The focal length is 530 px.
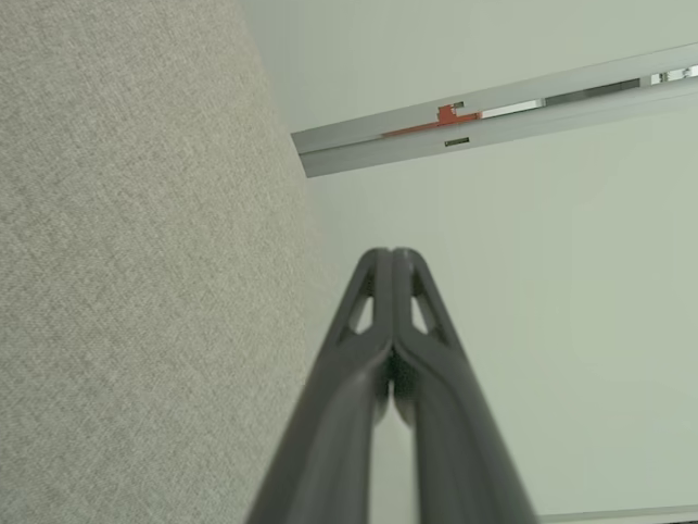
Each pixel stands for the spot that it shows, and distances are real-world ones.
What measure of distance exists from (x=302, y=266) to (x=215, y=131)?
0.431 ft

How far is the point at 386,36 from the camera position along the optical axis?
674 millimetres

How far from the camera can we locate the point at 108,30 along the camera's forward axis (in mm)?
231

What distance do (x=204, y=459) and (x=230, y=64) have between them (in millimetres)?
237

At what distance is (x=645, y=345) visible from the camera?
882 mm

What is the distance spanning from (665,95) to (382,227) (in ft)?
1.429

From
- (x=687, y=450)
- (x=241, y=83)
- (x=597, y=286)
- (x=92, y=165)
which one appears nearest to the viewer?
(x=92, y=165)

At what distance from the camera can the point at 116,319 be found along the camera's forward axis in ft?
0.704

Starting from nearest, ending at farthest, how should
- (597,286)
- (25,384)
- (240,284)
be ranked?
(25,384) < (240,284) < (597,286)

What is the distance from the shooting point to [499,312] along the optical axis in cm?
90.0

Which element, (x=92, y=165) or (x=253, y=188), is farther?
(x=253, y=188)

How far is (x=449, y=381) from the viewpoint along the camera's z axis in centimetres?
7.2

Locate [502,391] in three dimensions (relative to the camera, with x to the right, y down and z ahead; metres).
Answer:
(0.296, 0.247, 1.005)

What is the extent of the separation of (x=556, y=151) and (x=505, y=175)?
0.078 metres

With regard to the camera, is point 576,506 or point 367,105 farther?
point 576,506

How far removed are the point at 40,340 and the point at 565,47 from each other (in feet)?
2.186

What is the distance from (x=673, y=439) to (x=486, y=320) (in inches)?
18.40

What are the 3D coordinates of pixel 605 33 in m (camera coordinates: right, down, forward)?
(0.320, -0.285, 0.622)

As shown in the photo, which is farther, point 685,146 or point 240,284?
point 685,146

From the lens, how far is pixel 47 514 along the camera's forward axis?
178mm

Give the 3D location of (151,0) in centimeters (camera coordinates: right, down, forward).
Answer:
(-9.9, -13.3, 26.4)

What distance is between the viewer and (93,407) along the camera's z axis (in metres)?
0.200

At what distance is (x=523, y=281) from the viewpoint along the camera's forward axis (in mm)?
855
